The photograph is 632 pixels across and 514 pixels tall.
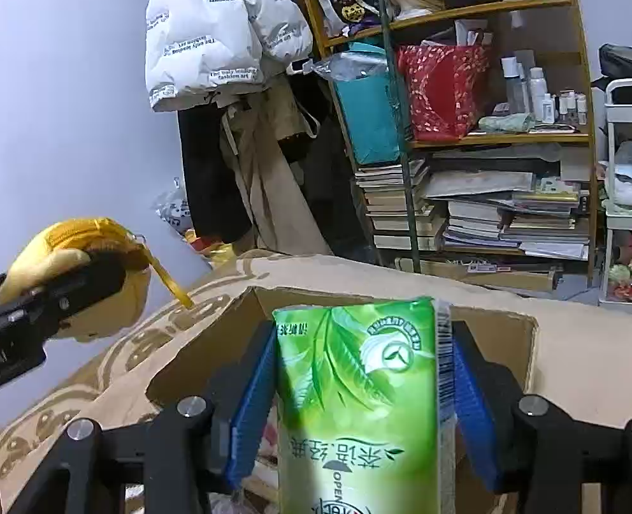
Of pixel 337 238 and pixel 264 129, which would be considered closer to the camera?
pixel 264 129

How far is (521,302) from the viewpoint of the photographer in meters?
0.399

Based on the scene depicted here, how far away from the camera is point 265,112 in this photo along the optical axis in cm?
113.1

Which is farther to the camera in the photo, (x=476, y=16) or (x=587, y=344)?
(x=476, y=16)

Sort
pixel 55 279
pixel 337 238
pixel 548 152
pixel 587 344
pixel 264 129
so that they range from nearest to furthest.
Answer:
pixel 55 279 < pixel 587 344 < pixel 548 152 < pixel 264 129 < pixel 337 238

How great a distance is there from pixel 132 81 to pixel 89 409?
3.663ft

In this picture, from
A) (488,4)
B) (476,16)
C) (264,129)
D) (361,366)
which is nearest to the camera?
(361,366)

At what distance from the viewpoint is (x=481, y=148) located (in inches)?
37.44

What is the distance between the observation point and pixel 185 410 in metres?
0.079

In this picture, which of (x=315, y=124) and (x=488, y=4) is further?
(x=315, y=124)

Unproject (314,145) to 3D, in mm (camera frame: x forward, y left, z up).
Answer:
(1240, 9, 361)

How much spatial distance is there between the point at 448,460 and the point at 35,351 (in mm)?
137

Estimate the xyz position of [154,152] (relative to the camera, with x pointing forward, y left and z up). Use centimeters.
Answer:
(124.9, 56.7, 35.0)

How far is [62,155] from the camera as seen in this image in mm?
1047

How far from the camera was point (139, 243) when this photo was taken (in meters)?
0.188

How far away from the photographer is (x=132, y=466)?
0.068 m

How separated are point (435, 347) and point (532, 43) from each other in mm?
1149

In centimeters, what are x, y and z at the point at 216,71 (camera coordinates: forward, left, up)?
(82.4, 24.3, 42.5)

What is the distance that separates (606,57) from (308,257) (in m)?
0.672

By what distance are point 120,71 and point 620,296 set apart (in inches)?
63.75

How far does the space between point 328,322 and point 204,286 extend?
60.9 centimetres

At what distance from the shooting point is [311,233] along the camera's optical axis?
4.075 ft

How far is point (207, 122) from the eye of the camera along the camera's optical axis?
1087mm
